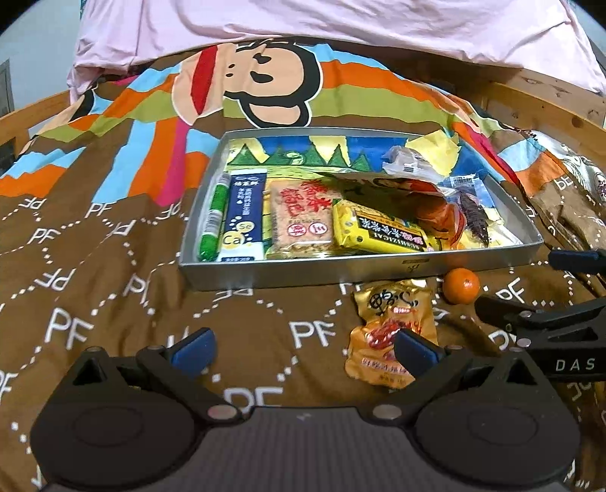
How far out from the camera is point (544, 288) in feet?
0.625

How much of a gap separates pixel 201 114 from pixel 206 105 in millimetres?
20

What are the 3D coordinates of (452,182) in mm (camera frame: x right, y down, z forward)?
(193, -105, 323)

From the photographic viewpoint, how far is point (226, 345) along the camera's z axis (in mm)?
158

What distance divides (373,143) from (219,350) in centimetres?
35.3

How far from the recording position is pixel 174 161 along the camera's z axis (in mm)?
311

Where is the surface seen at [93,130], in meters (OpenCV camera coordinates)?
(-0.363, -0.228, 0.338)

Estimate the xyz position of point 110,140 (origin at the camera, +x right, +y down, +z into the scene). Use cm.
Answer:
(-29.4, -18.4, 31.7)

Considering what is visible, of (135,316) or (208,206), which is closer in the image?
(135,316)

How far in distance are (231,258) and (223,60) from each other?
17.64 inches

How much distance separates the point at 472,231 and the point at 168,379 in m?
0.305

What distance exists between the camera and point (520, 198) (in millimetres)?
303

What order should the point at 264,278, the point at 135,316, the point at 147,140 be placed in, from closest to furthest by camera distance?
1. the point at 135,316
2. the point at 264,278
3. the point at 147,140

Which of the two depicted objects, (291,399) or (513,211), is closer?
(291,399)

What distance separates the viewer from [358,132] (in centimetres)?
37.2

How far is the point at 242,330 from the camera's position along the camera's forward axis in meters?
0.170

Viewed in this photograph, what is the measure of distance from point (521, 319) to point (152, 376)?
160 mm

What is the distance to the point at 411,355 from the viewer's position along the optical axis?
0.367ft

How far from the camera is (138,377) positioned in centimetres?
7.7

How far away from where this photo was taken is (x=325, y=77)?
0.442m

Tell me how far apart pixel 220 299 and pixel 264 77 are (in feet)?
1.408

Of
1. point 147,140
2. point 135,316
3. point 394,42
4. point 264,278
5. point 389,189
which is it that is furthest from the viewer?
point 394,42
